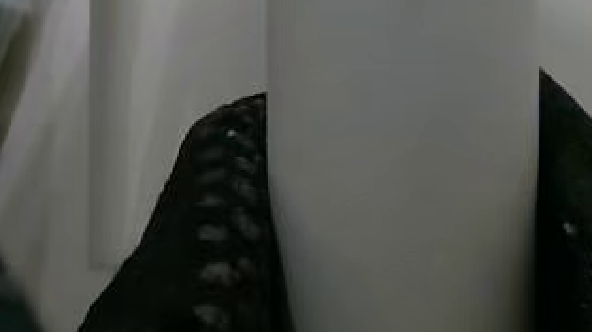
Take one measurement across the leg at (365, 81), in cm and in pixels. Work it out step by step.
Actual size ~ 2.5 cm
Edges: (268, 81), (538, 81)
Size in pixels = 538 - 268 = 270 px
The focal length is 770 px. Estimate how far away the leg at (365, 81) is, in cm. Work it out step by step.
Distance = focal length * actual size / size in pixels = 770 * 2.5 / 270 = 7.1 cm
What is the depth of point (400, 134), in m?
0.07
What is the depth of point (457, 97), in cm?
6.8
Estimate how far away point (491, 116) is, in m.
0.07
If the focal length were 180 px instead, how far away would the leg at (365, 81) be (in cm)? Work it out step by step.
Distance = focal length * actual size / size in pixels = 180 * 2.5 / 270 = 1.7 cm
